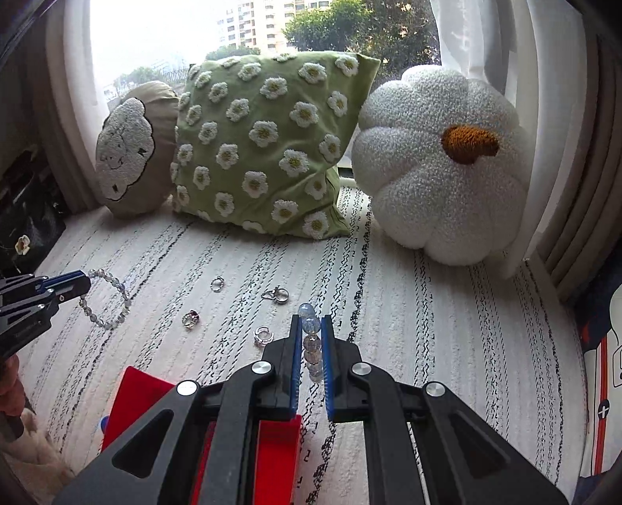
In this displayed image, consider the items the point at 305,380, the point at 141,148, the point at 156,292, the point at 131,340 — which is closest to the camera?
the point at 305,380

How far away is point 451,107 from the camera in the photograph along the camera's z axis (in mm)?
256

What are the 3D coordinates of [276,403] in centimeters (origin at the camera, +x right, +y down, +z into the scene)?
(-1.1, 4.7, 6.4)

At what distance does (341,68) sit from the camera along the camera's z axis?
1.104 feet

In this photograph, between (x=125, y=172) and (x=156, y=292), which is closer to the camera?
(x=156, y=292)

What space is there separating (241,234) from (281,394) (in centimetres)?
39.9

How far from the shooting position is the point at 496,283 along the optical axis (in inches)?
13.06

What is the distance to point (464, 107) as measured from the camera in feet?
0.810

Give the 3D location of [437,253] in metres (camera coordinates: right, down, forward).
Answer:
(0.198, 0.001, 0.345)

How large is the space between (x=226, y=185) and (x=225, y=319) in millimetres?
228

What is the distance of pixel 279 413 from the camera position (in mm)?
62

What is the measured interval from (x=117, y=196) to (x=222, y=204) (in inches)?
13.00

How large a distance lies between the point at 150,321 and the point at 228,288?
0.457ft

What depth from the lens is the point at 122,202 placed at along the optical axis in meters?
0.460

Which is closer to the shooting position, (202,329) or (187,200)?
(202,329)

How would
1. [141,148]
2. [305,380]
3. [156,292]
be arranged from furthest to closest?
[141,148], [156,292], [305,380]

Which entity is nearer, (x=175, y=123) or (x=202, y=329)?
(x=202, y=329)

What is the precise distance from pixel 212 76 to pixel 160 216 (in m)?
0.347

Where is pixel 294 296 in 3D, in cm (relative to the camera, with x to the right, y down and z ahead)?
(-2.4, 6.2, 33.6)

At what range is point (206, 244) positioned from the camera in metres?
0.425

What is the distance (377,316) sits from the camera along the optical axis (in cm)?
30.8

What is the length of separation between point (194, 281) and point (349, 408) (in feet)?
1.175

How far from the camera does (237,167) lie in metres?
0.375
